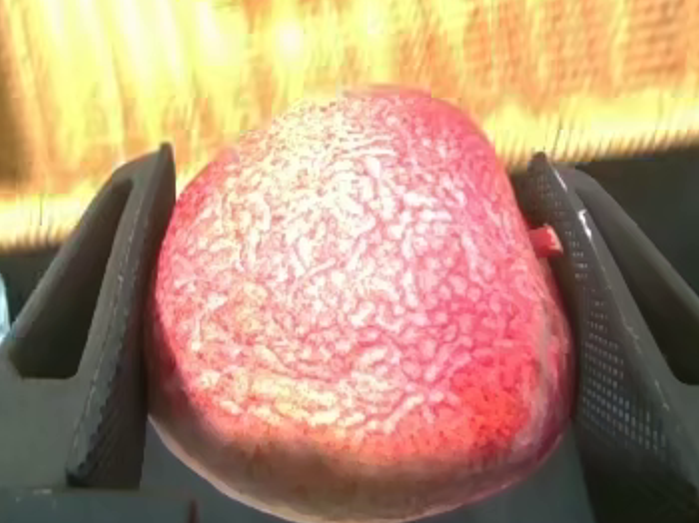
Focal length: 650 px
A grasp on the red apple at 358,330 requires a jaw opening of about 61 mm.
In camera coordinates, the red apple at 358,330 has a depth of 86 mm.
